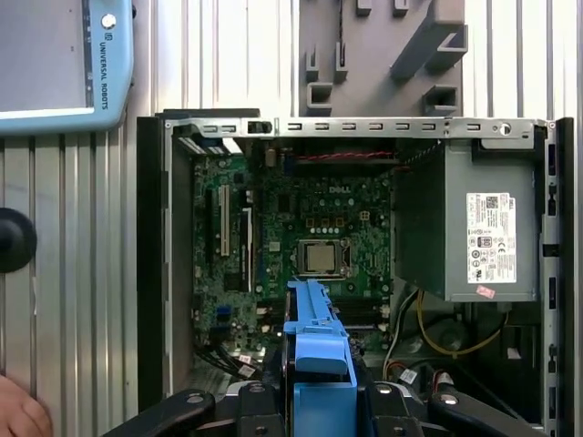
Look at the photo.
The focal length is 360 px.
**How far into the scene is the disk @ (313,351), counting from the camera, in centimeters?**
12.1 centimeters.

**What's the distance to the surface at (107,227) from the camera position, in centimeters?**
46.1 centimeters.

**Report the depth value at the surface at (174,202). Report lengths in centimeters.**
31.4 centimeters.

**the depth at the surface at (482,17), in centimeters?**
46.5 centimeters.

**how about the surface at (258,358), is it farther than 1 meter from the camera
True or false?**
False.

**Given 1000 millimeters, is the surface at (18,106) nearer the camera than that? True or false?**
True.

